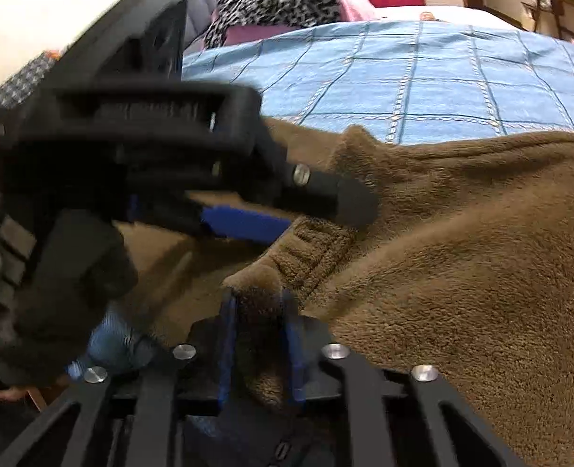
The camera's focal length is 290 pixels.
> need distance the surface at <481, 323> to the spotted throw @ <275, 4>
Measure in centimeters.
121.9 cm
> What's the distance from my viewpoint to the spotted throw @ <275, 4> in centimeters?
88.3 cm
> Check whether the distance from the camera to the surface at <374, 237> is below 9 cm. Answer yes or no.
no
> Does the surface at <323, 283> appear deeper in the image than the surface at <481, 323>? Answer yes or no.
yes
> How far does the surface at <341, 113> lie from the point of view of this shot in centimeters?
35.7 cm
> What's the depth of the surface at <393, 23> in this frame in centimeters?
54.2 cm
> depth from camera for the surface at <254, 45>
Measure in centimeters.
65.0 cm
